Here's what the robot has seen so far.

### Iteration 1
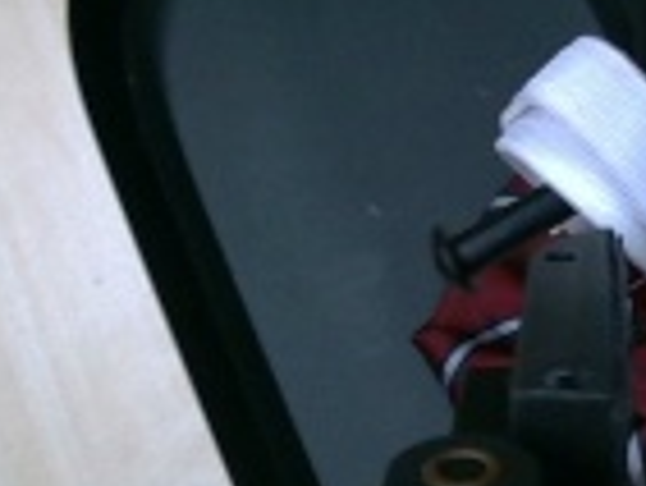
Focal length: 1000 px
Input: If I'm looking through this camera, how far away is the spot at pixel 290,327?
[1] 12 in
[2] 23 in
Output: [1] 12 in

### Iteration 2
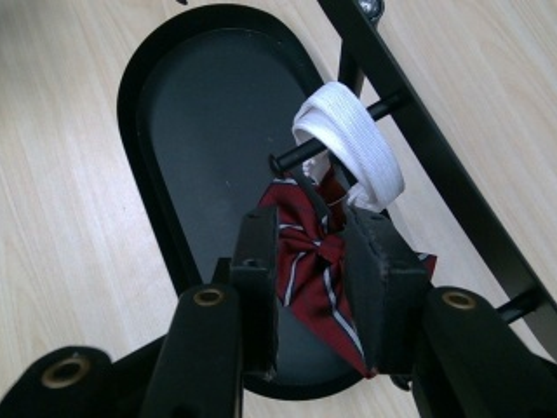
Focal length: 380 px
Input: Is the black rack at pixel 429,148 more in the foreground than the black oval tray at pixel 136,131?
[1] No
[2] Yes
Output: [2] Yes
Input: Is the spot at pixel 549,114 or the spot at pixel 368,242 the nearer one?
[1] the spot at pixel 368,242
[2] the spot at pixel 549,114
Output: [1] the spot at pixel 368,242
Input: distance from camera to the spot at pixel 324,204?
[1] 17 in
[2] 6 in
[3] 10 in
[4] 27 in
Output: [3] 10 in

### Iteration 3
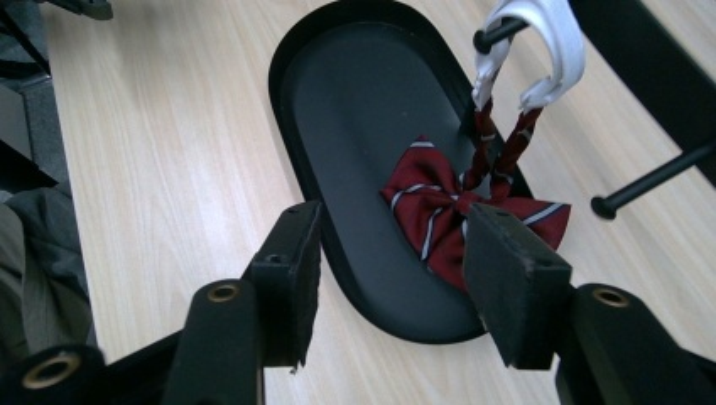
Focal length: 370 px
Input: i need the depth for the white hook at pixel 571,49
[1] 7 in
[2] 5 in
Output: [2] 5 in
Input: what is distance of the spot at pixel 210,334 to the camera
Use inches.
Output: 2 in.
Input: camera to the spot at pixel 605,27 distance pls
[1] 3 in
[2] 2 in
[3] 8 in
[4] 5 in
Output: [4] 5 in
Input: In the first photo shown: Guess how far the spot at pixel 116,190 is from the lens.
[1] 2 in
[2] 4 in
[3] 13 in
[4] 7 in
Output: [3] 13 in
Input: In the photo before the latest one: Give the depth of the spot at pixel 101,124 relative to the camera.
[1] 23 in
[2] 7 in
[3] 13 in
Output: [3] 13 in

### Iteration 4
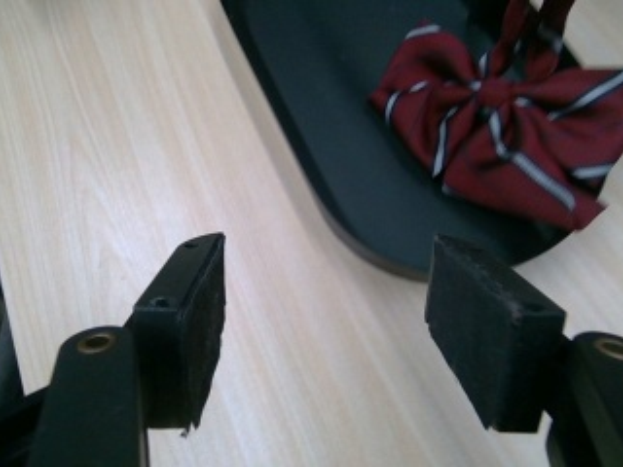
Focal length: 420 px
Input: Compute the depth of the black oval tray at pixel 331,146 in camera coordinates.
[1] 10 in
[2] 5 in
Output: [1] 10 in
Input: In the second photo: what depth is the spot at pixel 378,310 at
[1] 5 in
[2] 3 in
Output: [2] 3 in
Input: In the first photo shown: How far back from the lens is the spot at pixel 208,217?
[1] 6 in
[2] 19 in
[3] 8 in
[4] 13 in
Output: [4] 13 in
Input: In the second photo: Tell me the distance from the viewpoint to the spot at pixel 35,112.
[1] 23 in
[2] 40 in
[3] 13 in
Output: [3] 13 in
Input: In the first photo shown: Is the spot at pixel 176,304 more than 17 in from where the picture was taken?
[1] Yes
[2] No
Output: [2] No
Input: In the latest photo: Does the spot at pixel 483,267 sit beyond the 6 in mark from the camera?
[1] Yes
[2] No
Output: [2] No
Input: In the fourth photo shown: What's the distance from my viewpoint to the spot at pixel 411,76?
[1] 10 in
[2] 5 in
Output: [1] 10 in
